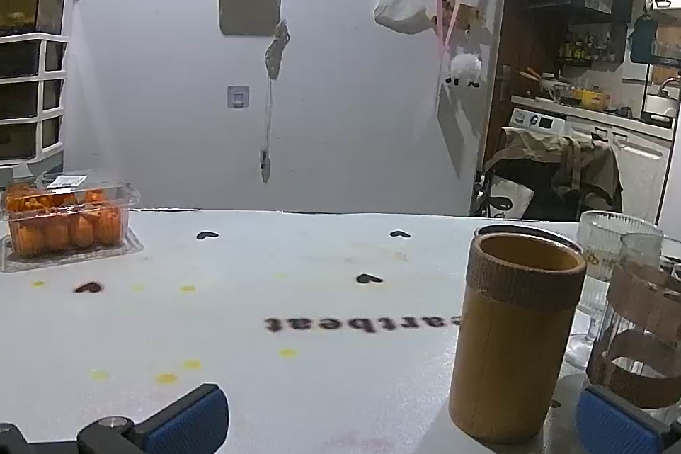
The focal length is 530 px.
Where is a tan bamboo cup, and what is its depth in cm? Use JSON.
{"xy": [512, 337], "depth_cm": 29.7}
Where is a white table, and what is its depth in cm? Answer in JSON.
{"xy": [119, 329], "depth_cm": 39.1}
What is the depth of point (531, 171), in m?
1.451
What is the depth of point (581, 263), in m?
0.301
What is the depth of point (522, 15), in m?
3.357
